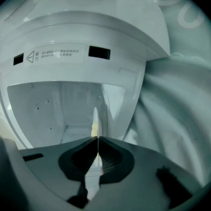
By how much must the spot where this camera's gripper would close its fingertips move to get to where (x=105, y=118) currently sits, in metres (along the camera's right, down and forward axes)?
(0.019, -0.021, 0.037)

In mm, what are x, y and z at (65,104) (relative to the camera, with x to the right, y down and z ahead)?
(-205, -3, 285)

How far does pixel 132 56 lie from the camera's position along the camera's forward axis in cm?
6.4

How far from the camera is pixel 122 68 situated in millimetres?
69

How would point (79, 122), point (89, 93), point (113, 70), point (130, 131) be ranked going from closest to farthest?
point (113, 70)
point (130, 131)
point (89, 93)
point (79, 122)

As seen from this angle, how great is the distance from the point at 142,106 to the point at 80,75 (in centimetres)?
10.4

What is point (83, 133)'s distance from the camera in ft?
1.090

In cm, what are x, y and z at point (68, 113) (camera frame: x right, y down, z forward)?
(-20.5, 4.6, 31.0)

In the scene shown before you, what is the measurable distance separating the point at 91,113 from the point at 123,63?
314 millimetres

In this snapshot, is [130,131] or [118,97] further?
[130,131]

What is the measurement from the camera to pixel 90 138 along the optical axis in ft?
0.308

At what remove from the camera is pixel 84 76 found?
62mm

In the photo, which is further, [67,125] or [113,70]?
[67,125]

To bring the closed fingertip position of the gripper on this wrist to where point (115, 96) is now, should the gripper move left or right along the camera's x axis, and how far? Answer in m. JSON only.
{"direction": "right", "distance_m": 0.036}

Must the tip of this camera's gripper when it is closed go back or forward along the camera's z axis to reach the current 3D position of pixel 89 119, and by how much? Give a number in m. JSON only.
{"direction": "forward", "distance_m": 0.255}

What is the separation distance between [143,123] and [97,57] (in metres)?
0.118

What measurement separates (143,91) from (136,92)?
0.054 ft

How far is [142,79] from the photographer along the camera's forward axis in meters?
0.083

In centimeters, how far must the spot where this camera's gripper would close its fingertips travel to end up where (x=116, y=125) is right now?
4.1

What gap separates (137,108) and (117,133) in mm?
62

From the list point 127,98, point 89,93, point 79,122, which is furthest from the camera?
point 79,122

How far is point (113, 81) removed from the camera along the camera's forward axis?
0.244ft

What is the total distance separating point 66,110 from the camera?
0.296 m

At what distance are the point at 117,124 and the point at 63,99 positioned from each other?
0.937ft

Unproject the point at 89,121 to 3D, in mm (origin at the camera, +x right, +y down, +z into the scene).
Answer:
(-96, 98, 365)

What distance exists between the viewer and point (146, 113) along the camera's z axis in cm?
9.4
